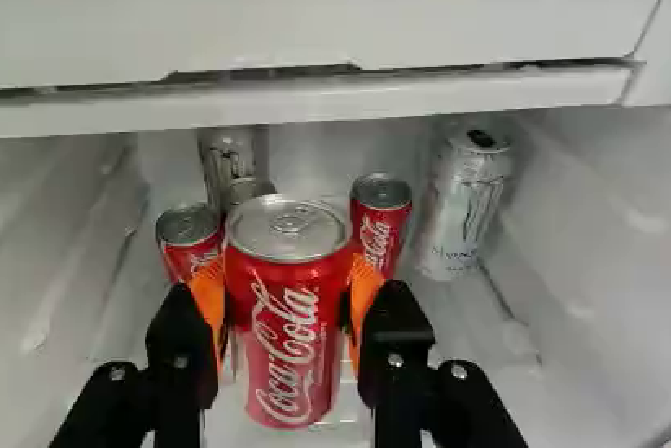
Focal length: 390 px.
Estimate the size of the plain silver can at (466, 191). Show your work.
Real size ≈ 15.8 cm
Endpoints: (447, 278), (481, 124)
Size in pixels = √((481 − 447)² + (278 − 124)²) = 158 px
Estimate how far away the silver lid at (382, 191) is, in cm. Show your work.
Real size ≈ 5.9 cm
Endpoints: (350, 191), (411, 191)
Size in pixels = 411 − 350 = 61 px
Distance from the camera = focal length × real size ÷ size in pixels = 390 × 5.9 ÷ 61 = 37.7 cm
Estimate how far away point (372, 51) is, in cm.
16.0
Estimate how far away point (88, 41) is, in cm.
14.7
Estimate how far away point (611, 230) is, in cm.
24.7
